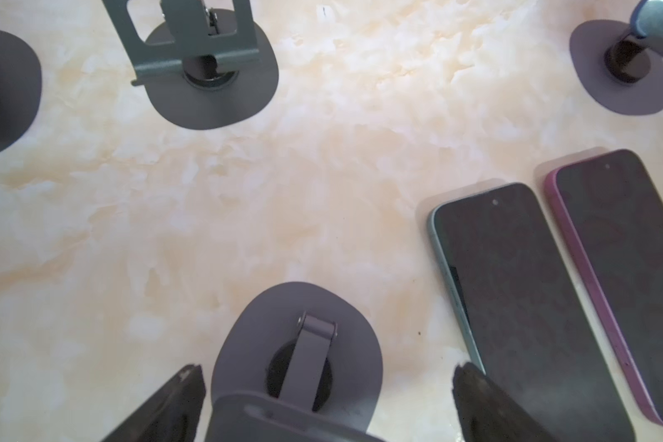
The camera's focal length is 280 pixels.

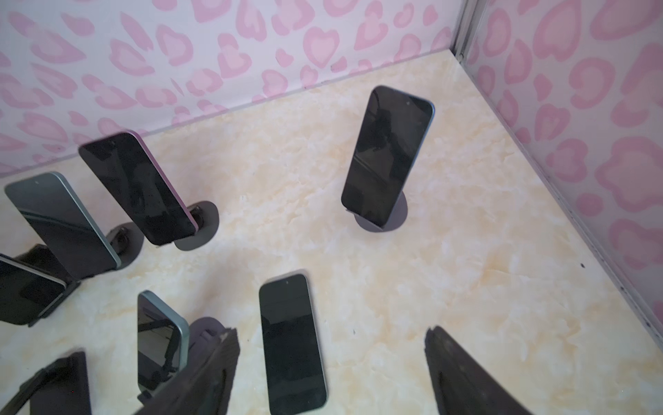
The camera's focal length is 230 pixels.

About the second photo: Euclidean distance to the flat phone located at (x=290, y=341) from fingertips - 0.233 m.
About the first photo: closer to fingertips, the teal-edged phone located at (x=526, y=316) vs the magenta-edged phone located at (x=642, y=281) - The teal-edged phone.
